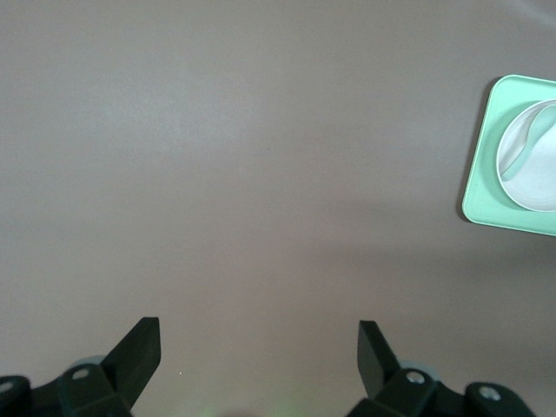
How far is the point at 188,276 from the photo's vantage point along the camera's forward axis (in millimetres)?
628

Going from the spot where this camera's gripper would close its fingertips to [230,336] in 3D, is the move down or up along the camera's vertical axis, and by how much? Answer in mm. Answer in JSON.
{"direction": "down", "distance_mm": 176}

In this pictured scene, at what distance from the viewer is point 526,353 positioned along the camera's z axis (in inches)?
25.81

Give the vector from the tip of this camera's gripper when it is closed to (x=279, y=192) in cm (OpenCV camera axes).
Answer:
(0.8, -9.8, 44.6)

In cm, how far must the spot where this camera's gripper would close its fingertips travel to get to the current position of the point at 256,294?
47.9

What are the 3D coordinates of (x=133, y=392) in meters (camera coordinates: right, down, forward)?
(-0.055, 0.068, 0.126)

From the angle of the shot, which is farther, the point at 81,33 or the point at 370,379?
the point at 81,33

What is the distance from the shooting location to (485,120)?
1.948ft

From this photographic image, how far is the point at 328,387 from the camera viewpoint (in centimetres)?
66.0

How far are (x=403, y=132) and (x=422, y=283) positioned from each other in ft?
0.933

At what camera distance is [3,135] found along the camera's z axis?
1.943ft

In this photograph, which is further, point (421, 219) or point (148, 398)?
point (148, 398)

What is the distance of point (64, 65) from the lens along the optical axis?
0.579m

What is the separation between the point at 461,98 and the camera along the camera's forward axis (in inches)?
23.33

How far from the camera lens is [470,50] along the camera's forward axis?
22.92 inches

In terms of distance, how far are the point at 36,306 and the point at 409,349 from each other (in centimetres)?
72.0

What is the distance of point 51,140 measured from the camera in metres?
0.595

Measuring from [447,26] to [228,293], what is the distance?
0.614m

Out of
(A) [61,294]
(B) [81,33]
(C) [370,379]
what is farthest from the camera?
(A) [61,294]

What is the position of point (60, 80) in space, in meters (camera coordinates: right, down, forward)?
(-0.384, -0.230, 0.582)

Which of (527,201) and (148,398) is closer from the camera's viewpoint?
(527,201)

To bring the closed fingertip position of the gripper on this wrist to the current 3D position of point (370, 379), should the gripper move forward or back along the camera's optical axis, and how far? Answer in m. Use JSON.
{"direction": "back", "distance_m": 0.035}

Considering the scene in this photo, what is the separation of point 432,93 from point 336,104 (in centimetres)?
17.0

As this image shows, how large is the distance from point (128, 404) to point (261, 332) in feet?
1.790

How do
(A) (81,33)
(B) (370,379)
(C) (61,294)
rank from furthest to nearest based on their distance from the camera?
(C) (61,294) > (A) (81,33) > (B) (370,379)

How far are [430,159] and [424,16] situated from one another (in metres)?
0.244

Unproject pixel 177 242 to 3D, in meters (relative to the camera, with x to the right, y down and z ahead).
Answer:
(-0.190, 0.056, 0.620)
